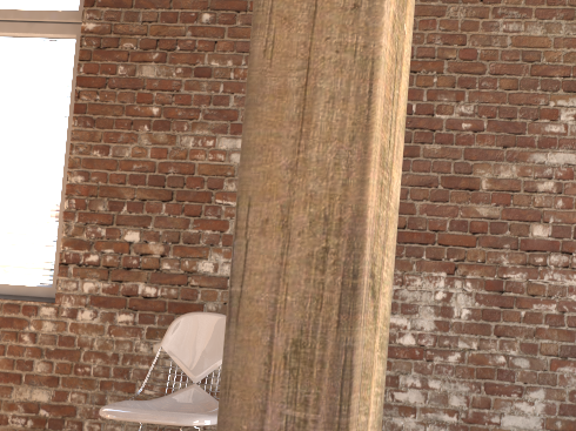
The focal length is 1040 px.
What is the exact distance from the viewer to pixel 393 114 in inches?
89.5

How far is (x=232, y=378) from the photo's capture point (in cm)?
217

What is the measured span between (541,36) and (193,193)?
180 cm

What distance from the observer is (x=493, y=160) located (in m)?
4.67

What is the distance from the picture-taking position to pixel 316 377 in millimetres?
2119

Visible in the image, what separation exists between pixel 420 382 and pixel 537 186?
104 cm

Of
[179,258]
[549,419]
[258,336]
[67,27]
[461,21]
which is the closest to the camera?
[258,336]

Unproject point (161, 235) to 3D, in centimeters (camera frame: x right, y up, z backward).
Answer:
(-59, -10, -513)

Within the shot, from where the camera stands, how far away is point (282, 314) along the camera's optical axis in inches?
84.7

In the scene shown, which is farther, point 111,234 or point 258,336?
point 111,234

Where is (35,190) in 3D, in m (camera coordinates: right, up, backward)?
(-1.23, 0.12, -5.46)

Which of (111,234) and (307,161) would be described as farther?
(111,234)

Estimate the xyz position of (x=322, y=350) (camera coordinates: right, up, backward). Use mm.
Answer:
(72, -275, -2120)

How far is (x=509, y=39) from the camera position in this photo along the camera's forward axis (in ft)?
15.4

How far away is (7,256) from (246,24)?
1.67 m

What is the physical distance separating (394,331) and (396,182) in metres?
2.48

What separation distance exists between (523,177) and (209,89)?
1574 millimetres

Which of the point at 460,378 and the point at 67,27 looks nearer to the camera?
the point at 460,378

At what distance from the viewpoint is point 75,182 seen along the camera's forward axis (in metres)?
5.30

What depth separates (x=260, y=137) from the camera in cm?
220

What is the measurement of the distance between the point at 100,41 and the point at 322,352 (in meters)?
3.54

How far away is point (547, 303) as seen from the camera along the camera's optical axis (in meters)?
4.53

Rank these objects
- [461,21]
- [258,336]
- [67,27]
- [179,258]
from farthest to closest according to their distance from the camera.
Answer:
1. [67,27]
2. [179,258]
3. [461,21]
4. [258,336]
